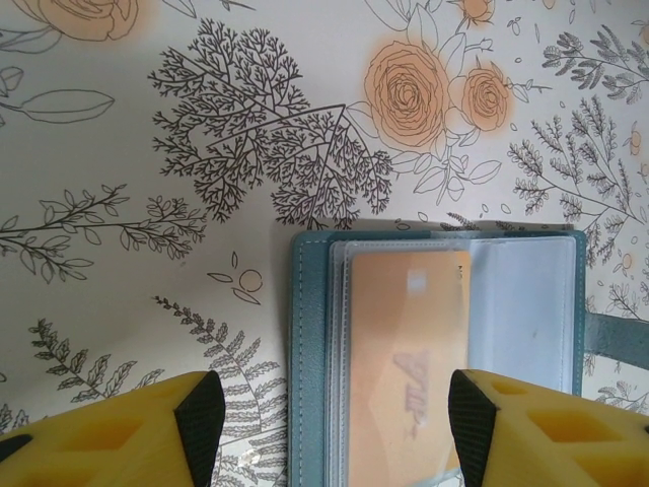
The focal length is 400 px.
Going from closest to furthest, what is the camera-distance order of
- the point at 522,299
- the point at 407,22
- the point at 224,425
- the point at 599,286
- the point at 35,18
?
1. the point at 35,18
2. the point at 224,425
3. the point at 407,22
4. the point at 522,299
5. the point at 599,286

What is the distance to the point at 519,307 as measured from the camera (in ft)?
0.558

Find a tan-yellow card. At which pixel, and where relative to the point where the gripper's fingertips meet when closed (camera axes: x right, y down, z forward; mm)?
[406,345], offset (26, 1, 46)

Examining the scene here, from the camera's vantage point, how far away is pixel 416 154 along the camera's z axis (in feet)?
0.501

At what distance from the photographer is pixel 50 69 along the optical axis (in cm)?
9.9

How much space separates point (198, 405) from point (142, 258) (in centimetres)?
5.0

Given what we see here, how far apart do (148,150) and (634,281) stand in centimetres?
26.4

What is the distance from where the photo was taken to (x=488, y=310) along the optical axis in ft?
0.530

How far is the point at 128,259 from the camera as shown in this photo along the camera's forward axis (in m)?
0.109

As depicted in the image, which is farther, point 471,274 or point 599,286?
point 599,286

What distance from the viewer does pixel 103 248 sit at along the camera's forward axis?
4.19 inches

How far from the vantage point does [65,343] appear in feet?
0.339

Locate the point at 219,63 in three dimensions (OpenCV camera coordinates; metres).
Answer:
(-0.033, -0.054, 0.118)

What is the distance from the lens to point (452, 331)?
0.150m

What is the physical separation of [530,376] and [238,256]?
0.463ft

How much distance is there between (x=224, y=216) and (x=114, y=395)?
0.059m

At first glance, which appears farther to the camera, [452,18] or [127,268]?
[452,18]

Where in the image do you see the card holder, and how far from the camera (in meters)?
[436,355], 0.146 meters

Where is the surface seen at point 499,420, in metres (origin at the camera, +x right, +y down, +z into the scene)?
(0.029, 0.030, 0.067)
